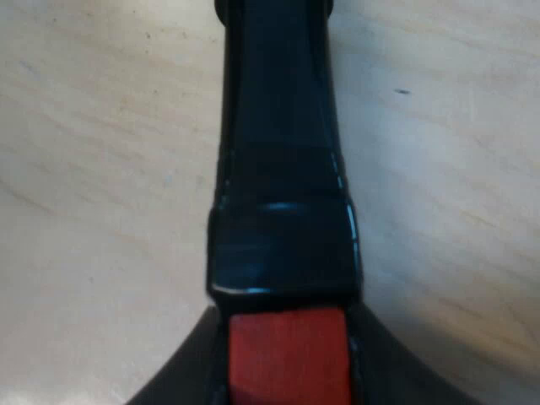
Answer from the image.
Question: When you look at this photo, can you tell me which of the two, the glossy black handle at <283, 169> or pixel <146, 158>, is positioned farther away from the camera that took it? Answer in JSON.
Answer: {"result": "pixel <146, 158>"}

Question: Out of pixel <360, 175> and pixel <291, 40>, which one is the farther away? Answer in JSON.
Answer: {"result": "pixel <360, 175>"}

Question: Depth of pixel <114, 65> from the viewer in centimetres? Answer in JSON.
Answer: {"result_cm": 15.8}

Question: how far away is pixel <149, 245> from the camera in this shot
Use centimetres. Answer in JSON.
Answer: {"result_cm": 14.0}

Question: What depth does the camera see pixel <294, 234> at in centimetres? Answer in JSON.
Answer: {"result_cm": 9.2}

Question: please estimate depth for pixel <469, 146>
Use centimetres. Answer in JSON.
Answer: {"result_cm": 14.3}

